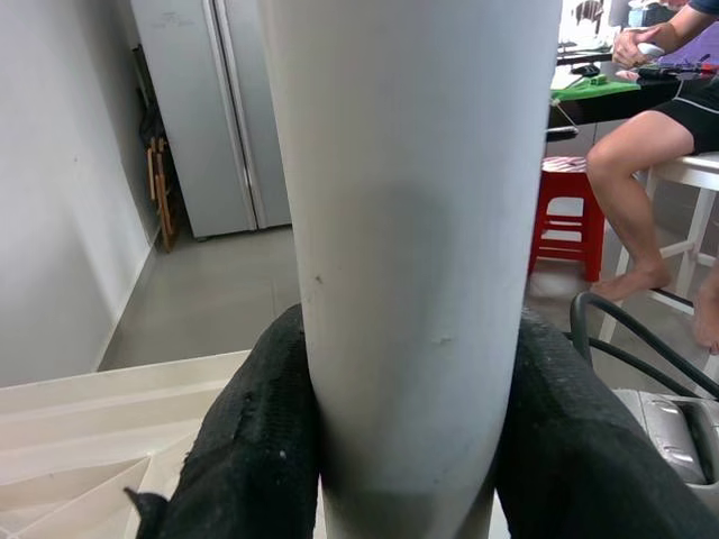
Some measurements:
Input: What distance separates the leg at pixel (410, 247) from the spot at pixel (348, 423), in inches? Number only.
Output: 1.1
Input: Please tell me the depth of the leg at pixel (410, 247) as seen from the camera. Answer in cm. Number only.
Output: 5.3
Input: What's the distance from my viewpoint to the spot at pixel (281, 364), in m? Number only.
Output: 0.068
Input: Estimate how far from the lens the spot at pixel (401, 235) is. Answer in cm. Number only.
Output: 5.3
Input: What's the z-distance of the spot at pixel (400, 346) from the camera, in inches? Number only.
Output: 2.2
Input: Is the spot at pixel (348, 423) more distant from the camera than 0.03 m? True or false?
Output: True
